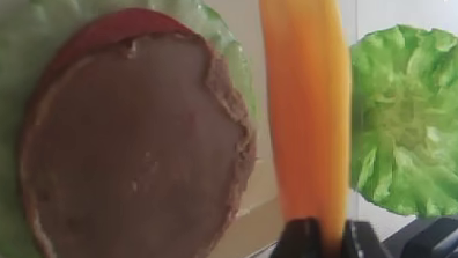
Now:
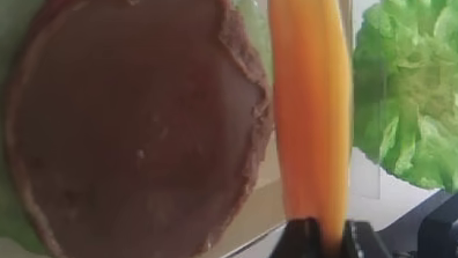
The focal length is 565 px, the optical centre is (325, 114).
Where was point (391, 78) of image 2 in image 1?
[368, 112]
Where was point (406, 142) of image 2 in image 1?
[383, 172]
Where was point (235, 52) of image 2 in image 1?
[220, 95]
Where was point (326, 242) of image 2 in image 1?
on the gripper
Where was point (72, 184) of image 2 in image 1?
[75, 213]
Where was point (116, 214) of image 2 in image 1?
[112, 239]
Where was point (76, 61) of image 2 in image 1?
[81, 108]
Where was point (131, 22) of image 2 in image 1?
[128, 73]
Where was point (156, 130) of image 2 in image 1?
[149, 165]
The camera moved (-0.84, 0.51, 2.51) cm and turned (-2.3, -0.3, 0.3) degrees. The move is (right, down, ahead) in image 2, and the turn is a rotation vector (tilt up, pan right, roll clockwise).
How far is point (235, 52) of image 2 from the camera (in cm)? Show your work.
In image 1: (220, 95)
Lens distortion: small
Without the rotation = (220, 95) rotated by (2.3, 0.3, -0.3) degrees = (223, 73)
Disparity in y = 73 - 52 = 21 px
Pixels from centre = 73 - 114 = -41 px
Depth = (focal length * move down - pixels from centre * move ahead) / disparity = (565 * 0.51 - (-41) * 2.51) / 21 = (288.15 - (-102.91)) / 21 = 391.06 / 21 = 18.6 cm
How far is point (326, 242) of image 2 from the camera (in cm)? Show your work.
In image 1: it moves with the camera, so can't triangulate
Estimated depth ~ 10.6 cm
